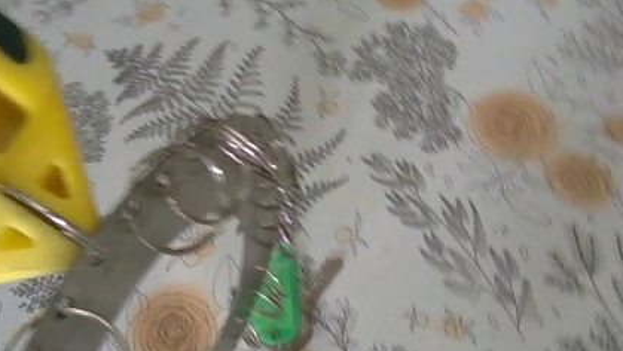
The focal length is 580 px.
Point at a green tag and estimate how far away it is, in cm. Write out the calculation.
Location: (277, 296)
Edge pixels: (268, 348), (295, 254)
Span in the image = √((295 − 268)² + (348 − 254)²) = 98 px
Real span ≈ 4.4 cm
Depth = focal length × real span / span in the image = 580 × 4.4 / 98 = 26.0 cm
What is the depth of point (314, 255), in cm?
27.1
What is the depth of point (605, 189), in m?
0.272
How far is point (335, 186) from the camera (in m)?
0.285
